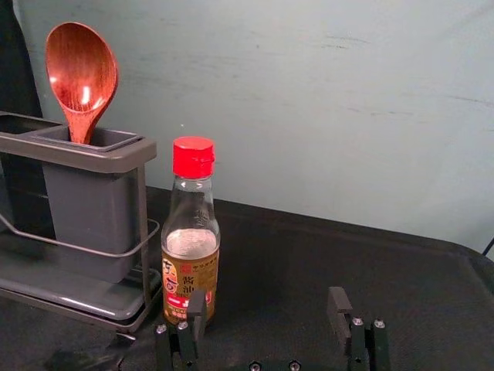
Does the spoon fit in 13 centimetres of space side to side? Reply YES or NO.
YES

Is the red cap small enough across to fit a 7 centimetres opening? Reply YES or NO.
YES

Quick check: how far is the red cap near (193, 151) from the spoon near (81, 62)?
Around 12.7 centimetres.

